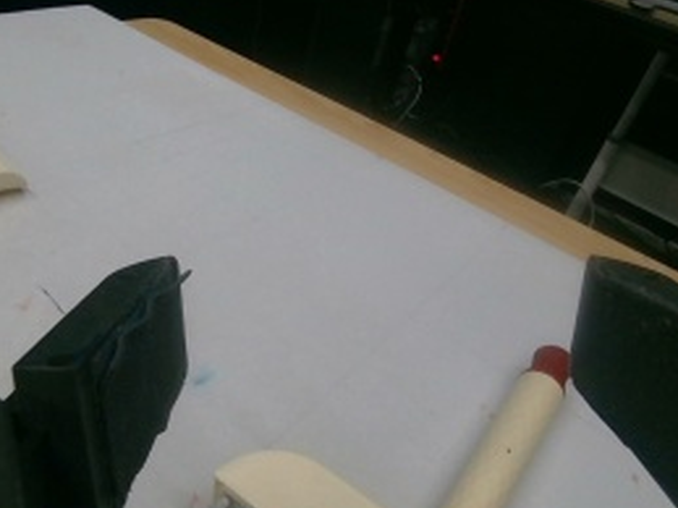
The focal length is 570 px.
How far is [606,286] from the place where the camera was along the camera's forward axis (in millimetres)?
92

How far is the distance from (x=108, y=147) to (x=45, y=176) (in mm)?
55

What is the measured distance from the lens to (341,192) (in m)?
0.417

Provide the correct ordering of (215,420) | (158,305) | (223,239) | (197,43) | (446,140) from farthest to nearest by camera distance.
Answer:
1. (446,140)
2. (197,43)
3. (223,239)
4. (215,420)
5. (158,305)

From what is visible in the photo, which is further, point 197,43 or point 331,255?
point 197,43

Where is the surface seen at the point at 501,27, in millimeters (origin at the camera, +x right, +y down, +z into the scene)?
(495, -690, 1760)

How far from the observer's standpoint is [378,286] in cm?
33.9

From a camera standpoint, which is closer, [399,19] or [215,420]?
[215,420]

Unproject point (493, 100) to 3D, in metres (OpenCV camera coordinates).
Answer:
(0.493, -0.488, 1.839)

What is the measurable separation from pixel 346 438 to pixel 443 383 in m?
0.066

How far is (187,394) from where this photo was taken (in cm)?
25.0

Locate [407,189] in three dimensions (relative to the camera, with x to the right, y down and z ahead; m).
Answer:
(0.052, -0.049, 0.442)

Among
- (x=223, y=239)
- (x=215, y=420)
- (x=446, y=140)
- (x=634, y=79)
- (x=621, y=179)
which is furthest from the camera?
(x=446, y=140)

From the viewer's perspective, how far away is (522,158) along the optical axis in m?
1.789

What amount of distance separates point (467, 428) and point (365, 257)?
0.130 metres

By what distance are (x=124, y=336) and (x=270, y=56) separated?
1.593m

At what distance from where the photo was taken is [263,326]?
0.962 ft

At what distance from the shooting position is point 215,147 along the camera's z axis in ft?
1.420

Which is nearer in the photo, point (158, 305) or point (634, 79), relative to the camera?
point (158, 305)

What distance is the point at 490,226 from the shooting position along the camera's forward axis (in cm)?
42.5

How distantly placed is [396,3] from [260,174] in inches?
55.24

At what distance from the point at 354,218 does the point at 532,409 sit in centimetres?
18.5

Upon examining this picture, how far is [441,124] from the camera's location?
2.047 m
